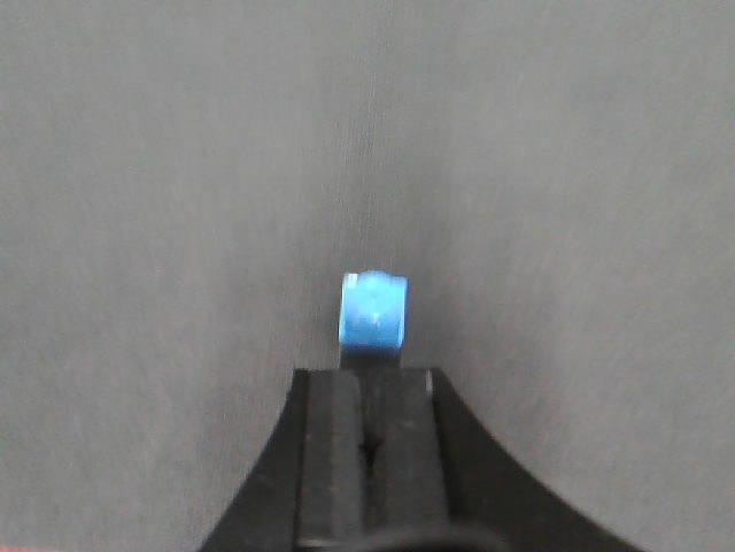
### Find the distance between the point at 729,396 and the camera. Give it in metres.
0.292 metres

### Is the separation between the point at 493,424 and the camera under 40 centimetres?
Yes

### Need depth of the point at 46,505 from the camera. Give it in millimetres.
268 millimetres

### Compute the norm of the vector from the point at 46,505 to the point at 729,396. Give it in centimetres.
33.9 centimetres

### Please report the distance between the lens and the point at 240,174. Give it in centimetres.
32.8 centimetres

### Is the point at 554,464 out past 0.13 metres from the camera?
Yes

